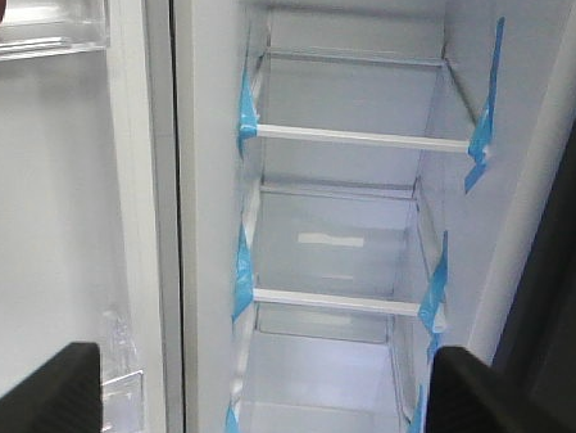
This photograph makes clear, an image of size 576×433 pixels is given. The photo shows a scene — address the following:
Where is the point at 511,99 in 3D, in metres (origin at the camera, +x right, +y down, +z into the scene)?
(0.233, -0.122, 0.672)

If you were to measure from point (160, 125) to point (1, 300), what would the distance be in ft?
0.658

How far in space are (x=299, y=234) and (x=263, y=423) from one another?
0.368 meters

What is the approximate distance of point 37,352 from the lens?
0.573 meters

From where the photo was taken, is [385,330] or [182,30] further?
[385,330]

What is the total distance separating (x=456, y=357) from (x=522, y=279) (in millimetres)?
573

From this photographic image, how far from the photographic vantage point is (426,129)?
1.040 m

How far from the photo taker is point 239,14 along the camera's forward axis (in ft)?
2.273

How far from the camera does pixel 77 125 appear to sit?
1.612 ft

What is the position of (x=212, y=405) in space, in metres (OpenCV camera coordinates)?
(-0.097, 0.241, 0.799)

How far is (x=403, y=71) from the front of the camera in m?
1.006

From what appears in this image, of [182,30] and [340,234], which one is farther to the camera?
[340,234]

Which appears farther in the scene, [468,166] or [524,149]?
[468,166]

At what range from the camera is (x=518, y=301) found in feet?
2.168

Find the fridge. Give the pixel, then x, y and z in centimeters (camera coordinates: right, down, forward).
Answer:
[355, 71], at (10.7, -23.0, 100.9)

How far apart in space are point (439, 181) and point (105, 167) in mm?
574

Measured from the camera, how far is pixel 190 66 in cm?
53.3

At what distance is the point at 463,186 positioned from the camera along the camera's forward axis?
0.811m
